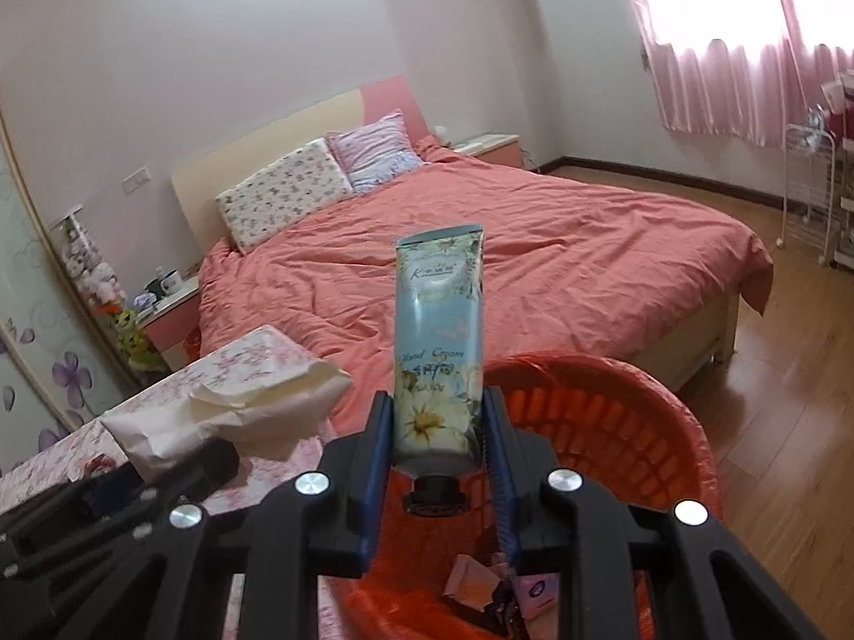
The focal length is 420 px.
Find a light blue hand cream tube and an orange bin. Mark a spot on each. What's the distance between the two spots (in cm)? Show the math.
Light blue hand cream tube: pixel (428, 348), depth ≈ 12.9 cm
Orange bin: pixel (614, 425), depth ≈ 34.4 cm
Offset in the image plane ≈ 18.7 cm
Depth offset = 34.4 - 12.9 = 21.5 cm
Distance = √(offset in the image plane² + depth offset²) = √(18.7² + 21.5²) = 28.5 cm
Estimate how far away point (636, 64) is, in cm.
208.6
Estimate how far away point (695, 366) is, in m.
1.057
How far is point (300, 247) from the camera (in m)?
1.752
